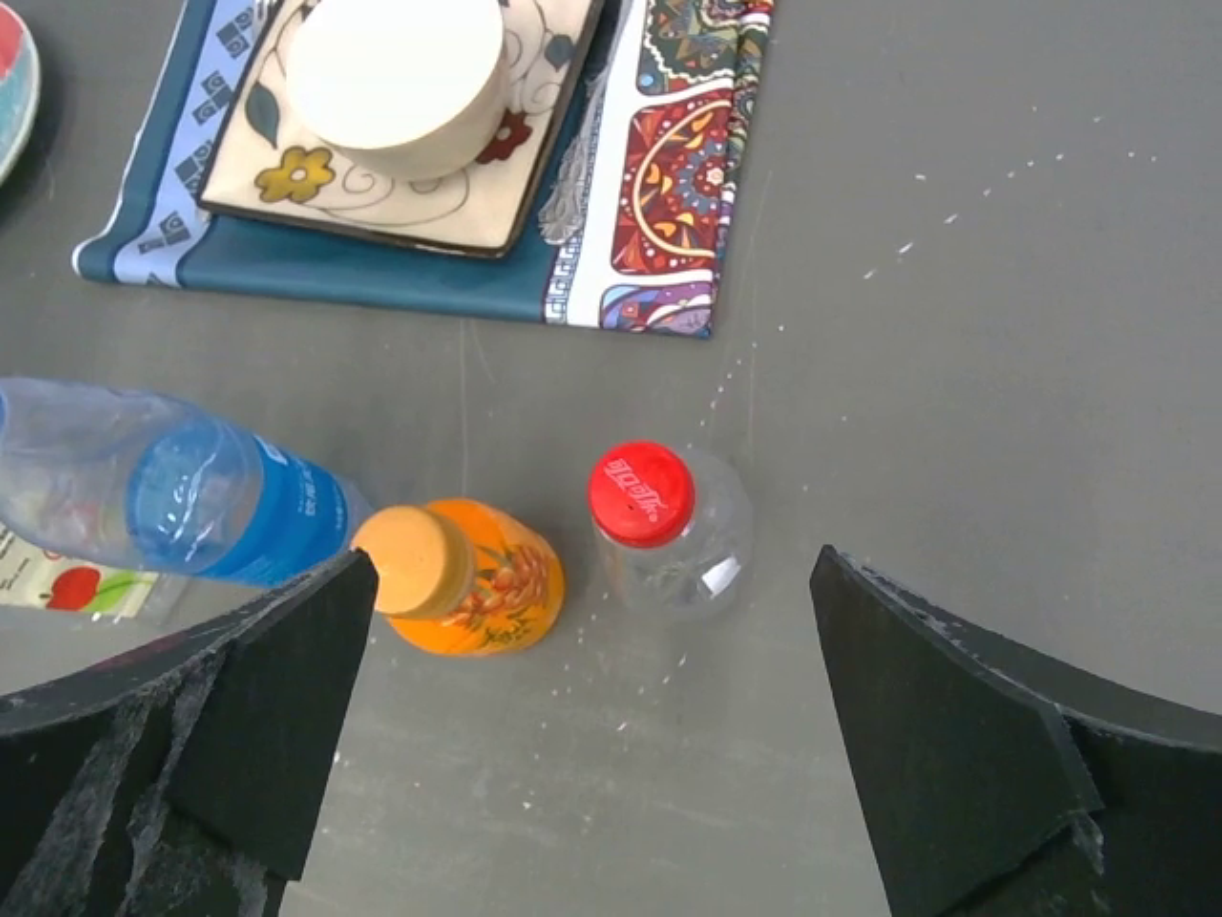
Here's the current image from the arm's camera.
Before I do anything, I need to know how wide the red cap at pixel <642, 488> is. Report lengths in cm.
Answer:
2.9 cm.
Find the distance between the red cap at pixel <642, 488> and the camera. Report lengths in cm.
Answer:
20.7 cm.
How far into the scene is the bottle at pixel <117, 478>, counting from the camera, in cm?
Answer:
23.9 cm.
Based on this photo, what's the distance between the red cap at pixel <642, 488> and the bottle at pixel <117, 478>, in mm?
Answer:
171 mm.
